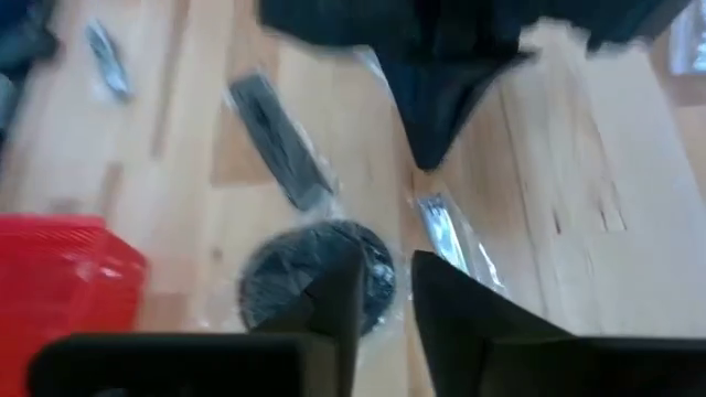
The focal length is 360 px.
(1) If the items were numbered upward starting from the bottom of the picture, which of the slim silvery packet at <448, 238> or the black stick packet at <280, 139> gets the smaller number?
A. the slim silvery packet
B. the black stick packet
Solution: A. the slim silvery packet
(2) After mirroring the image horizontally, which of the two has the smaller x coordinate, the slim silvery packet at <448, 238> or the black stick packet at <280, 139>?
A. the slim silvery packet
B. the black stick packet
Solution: A. the slim silvery packet
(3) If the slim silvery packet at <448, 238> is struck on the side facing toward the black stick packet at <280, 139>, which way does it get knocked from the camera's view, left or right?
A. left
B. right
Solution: B. right
